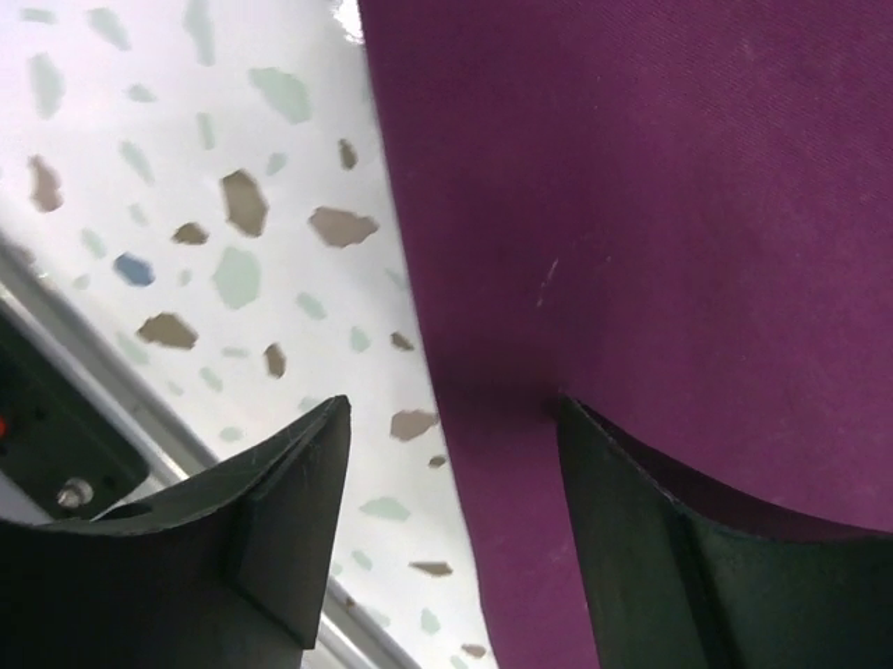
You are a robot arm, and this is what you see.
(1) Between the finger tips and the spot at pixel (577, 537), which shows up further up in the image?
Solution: In the image, the finger tips appear further up.
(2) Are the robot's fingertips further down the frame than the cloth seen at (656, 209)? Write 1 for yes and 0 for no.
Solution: 1.
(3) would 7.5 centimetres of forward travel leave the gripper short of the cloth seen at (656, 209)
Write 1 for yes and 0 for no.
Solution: 0
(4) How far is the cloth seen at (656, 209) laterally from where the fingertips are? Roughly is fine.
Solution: For the cloth seen at (656, 209): 5 centimetres right.
